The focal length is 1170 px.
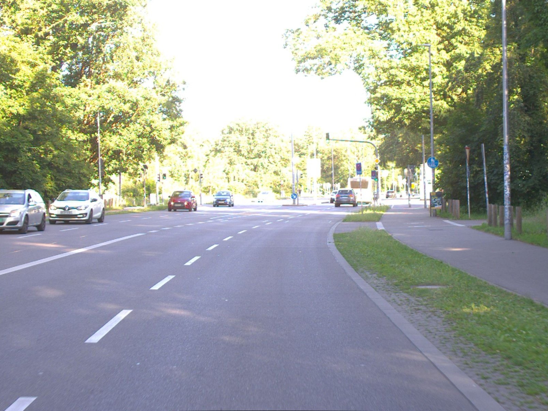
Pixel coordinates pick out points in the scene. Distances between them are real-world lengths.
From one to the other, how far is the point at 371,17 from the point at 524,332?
66275mm

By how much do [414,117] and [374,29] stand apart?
29.1ft

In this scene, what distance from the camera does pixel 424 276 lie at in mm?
19322

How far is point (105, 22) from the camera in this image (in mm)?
77052

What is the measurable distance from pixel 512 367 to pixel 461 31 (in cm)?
6518

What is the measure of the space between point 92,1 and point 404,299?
63728 mm

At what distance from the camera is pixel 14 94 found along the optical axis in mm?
63871

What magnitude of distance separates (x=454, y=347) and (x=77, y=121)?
68446 mm

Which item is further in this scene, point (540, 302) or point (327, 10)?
point (327, 10)

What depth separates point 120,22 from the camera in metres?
76.8

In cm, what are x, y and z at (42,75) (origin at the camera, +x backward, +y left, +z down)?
(-6833, 1351, -752)

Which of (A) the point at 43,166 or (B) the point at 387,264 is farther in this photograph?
(A) the point at 43,166

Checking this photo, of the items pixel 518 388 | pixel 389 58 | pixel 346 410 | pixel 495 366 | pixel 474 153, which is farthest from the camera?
pixel 389 58

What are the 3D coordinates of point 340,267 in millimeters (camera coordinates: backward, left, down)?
(-22725, -1283, 1194)

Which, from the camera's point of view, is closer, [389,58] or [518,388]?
[518,388]

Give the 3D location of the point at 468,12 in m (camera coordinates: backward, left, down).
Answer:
(-71.65, -11.85, -11.70)

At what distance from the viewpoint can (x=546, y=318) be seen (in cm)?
1330

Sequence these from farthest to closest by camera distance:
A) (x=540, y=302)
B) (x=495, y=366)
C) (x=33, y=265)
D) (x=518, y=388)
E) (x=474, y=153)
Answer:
(x=474, y=153), (x=33, y=265), (x=540, y=302), (x=495, y=366), (x=518, y=388)

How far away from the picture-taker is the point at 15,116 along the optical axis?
72954mm

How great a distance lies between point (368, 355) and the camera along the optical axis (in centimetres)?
1067

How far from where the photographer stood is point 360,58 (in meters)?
71.8

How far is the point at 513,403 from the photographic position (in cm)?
835

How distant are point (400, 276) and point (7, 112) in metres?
50.5
